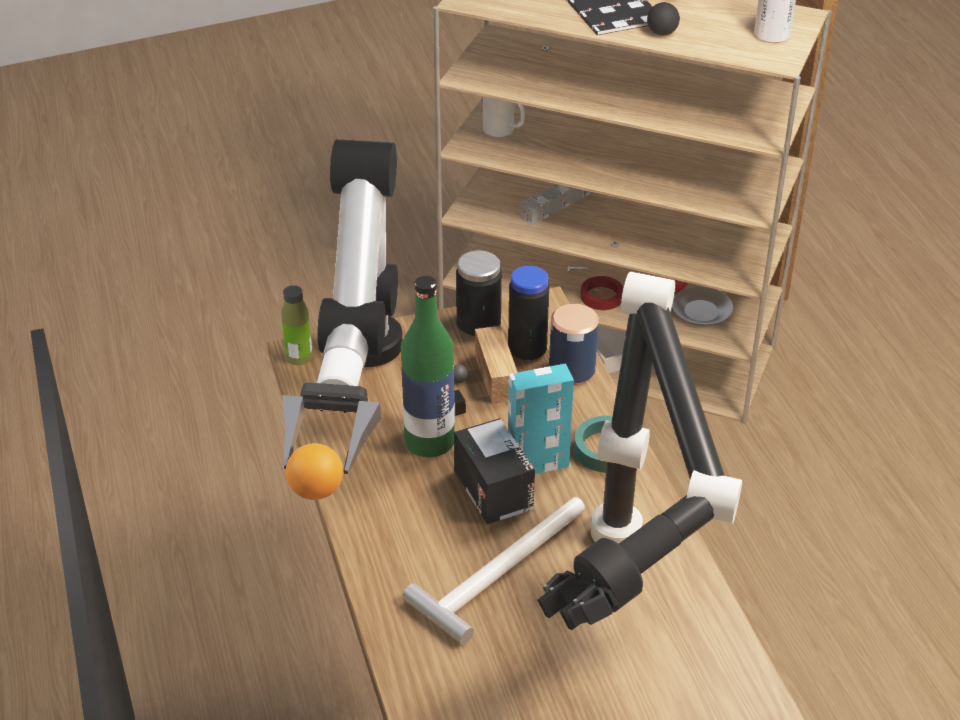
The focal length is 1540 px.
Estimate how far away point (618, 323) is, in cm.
361.2
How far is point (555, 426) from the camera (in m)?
2.229
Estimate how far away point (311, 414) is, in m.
2.380
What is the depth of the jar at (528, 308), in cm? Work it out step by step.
Real size ~ 15.4 cm
Edges: (527, 359), (530, 266)
Size in pixels = sqrt((530 - 527)**2 + (359 - 266)**2) = 93 px
Depth = focal length * real size / size in pixels = 1540 * 15.4 / 93 = 255.0 cm
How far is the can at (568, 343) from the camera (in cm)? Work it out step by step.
Real size ~ 7.1 cm
Edges: (550, 342), (596, 345)
Size in pixels = sqrt((596 - 550)**2 + (345 - 342)**2) = 46 px
Depth = focal length * real size / size in pixels = 1540 * 7.1 / 46 = 237.7 cm
